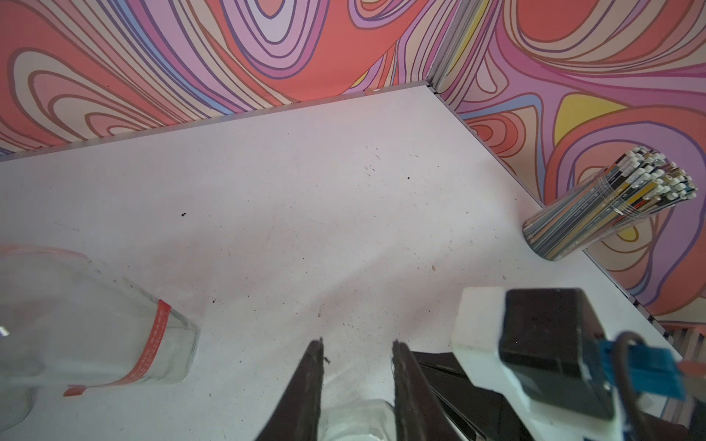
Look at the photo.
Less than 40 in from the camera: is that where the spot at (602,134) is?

Yes

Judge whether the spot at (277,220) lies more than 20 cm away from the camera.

Yes

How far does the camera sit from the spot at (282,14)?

About 40.5 cm

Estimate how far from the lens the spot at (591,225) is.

About 37.3 cm

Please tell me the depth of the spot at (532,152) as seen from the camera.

About 57.5 cm

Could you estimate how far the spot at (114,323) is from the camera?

About 13.9 cm

